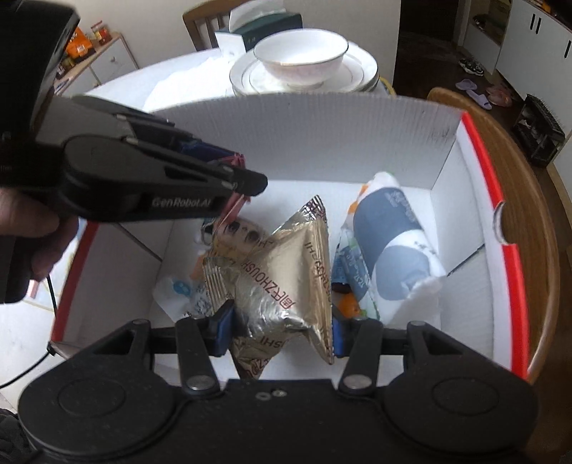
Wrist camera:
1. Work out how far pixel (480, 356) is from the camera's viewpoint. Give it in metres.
around 0.056 metres
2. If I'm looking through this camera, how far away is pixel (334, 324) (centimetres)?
around 10.7 centimetres
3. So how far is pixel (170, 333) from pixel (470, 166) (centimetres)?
around 21.1 centimetres
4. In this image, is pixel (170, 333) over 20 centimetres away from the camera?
no
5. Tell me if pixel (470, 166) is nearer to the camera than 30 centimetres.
yes
